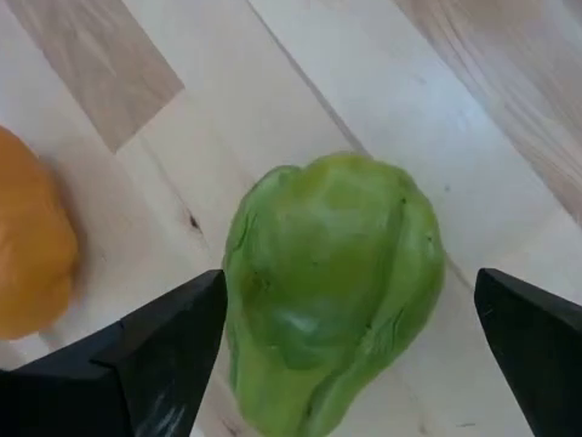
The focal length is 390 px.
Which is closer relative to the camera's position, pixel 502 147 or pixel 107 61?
pixel 502 147

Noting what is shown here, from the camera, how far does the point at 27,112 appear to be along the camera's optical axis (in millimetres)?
200

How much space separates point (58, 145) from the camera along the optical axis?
195mm

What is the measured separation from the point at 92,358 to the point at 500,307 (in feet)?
0.28

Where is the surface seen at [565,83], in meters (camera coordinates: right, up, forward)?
(0.098, 0.048, 0.135)

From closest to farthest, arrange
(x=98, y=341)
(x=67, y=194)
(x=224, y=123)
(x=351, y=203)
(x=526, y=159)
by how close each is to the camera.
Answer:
(x=98, y=341), (x=351, y=203), (x=526, y=159), (x=224, y=123), (x=67, y=194)

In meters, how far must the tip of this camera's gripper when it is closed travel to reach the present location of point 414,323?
0.02

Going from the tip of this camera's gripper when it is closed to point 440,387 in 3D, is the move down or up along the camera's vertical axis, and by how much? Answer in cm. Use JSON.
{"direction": "down", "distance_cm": 4.6}

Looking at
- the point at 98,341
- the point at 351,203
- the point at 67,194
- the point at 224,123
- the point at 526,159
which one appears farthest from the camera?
the point at 67,194

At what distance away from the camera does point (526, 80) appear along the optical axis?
0.14 m

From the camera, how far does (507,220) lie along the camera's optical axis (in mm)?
141

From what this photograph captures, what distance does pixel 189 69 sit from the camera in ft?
0.57

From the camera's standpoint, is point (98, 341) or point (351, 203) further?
point (351, 203)

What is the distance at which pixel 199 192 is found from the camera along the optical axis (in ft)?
0.57

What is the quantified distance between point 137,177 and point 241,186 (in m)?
0.05

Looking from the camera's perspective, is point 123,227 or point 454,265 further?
point 123,227

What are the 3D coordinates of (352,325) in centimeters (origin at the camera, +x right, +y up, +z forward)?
(1.7, -2.9, 10.6)

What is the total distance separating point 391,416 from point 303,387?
0.06m

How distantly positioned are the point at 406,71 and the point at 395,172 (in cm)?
6.1

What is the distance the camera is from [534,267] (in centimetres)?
13.9

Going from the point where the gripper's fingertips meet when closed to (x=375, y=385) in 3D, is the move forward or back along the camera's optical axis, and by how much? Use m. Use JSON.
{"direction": "forward", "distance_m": 0.049}

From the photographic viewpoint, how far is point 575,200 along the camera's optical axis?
0.443 feet

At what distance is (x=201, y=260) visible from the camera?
0.579ft

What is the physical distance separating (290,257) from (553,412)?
67 millimetres

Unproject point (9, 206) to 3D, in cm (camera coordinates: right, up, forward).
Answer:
(-10.4, 0.4, 15.2)

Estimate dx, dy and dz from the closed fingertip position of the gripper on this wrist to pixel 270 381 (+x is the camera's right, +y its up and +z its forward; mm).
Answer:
(-23, -30, 12)
